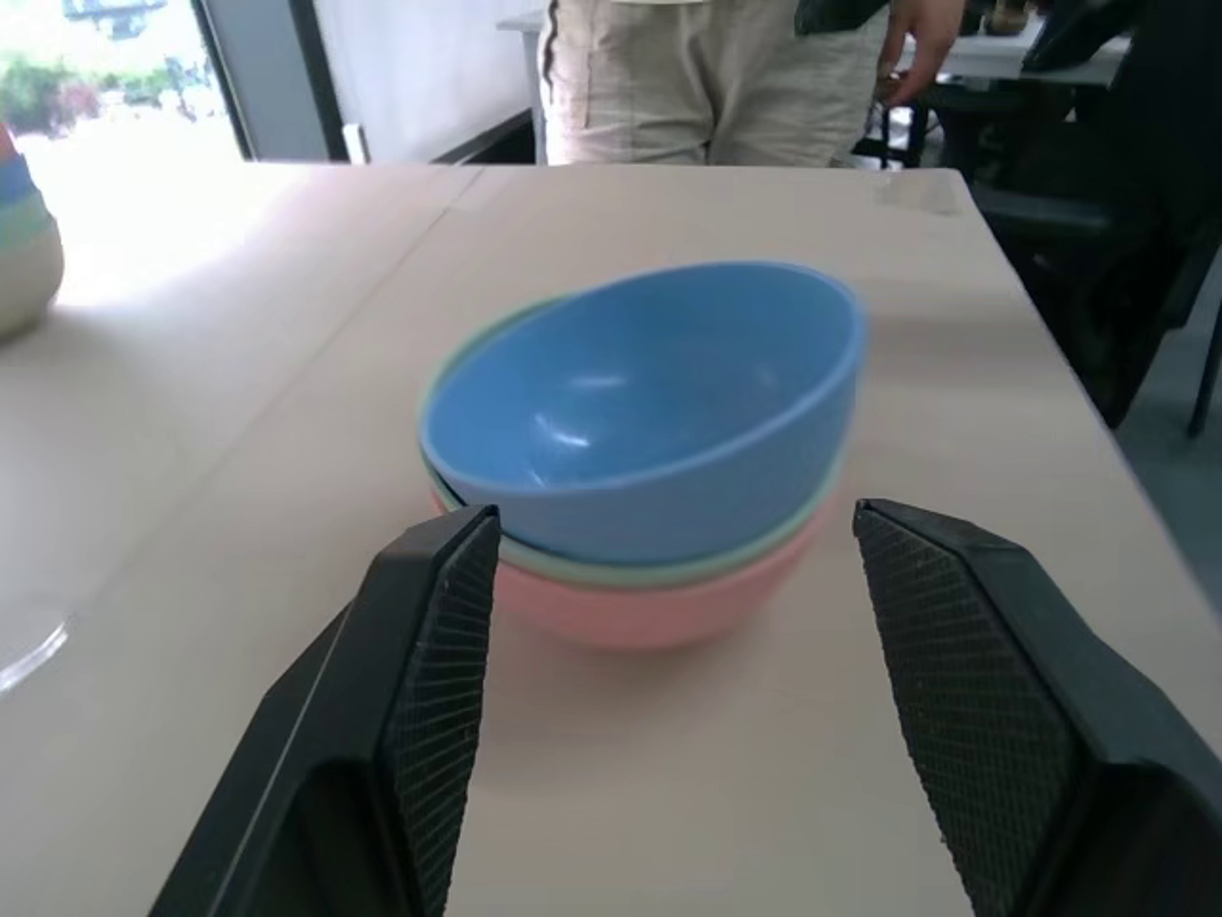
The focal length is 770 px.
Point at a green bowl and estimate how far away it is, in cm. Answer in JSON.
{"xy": [659, 575], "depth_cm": 18.6}
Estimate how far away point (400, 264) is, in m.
0.502
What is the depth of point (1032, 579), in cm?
7.3
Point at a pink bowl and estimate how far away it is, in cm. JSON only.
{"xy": [638, 612], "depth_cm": 19.4}
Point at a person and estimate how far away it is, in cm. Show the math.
Pixel: (718, 77)
Edges: (541, 84), (927, 84)
Span in pixels = 927 - 541 = 386 px
Physical span ~ 43.3 cm
Distance = focal length * physical span / span in pixels = 770 * 43.3 / 386 = 86.4 cm
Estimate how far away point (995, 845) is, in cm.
6.9
